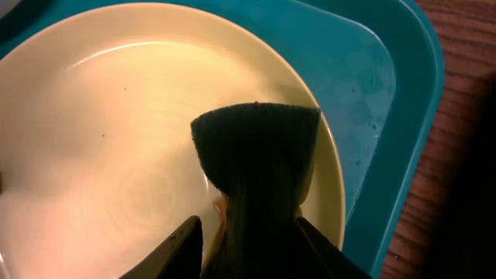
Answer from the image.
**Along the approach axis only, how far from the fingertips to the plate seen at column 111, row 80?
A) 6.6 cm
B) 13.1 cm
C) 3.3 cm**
A) 6.6 cm

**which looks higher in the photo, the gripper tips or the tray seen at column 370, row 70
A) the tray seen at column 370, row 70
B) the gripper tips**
A) the tray seen at column 370, row 70

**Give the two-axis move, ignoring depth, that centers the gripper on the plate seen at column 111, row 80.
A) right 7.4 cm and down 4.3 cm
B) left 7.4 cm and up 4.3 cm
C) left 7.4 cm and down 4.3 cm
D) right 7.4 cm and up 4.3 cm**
B) left 7.4 cm and up 4.3 cm

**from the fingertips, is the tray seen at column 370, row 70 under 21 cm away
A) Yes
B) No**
A) Yes

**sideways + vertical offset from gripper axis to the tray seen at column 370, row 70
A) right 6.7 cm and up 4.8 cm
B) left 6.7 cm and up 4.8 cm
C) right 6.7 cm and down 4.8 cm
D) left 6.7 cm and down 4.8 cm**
A) right 6.7 cm and up 4.8 cm

